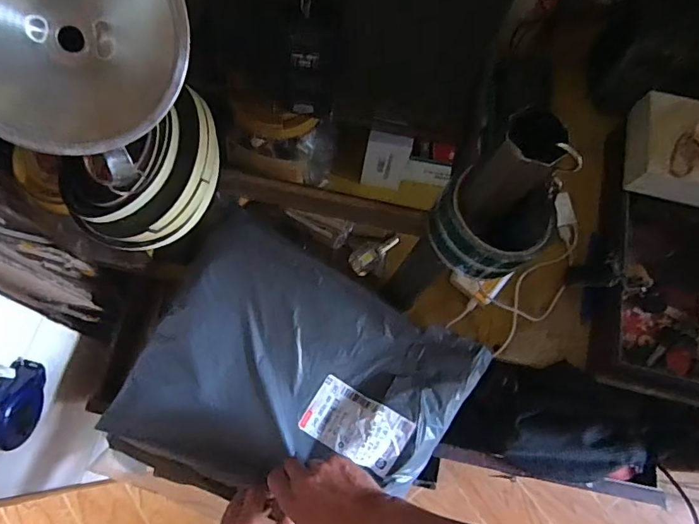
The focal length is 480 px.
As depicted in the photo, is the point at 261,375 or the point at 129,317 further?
the point at 129,317

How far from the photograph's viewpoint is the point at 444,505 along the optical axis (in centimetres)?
130.7

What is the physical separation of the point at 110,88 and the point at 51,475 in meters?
0.606

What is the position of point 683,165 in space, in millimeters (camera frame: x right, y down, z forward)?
(418, -120, 639)

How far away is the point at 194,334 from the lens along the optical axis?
0.579 metres

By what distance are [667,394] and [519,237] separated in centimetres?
40.9

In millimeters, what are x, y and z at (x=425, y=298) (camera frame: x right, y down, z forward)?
(98, 50, 647)

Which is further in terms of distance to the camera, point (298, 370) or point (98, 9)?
point (298, 370)

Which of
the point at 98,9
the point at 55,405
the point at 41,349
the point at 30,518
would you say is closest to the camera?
the point at 98,9

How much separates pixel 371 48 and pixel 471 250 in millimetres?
226

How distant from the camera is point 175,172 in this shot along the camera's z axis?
0.400 metres

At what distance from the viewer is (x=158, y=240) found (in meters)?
0.413

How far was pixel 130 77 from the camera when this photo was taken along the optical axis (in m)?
0.305

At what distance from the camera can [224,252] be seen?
59.6cm

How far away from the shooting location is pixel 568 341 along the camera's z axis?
661 mm

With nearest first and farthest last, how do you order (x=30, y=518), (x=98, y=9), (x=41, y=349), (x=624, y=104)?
(x=98, y=9) < (x=41, y=349) < (x=624, y=104) < (x=30, y=518)

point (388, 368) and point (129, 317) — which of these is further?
point (129, 317)

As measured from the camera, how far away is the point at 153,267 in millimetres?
642

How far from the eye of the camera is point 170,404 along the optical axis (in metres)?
0.578

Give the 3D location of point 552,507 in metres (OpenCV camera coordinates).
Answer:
(0.541, 0.661, 1.314)

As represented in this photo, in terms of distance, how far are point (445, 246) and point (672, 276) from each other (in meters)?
0.473

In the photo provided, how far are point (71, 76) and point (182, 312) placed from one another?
1.134 ft

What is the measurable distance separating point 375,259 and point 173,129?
0.335m
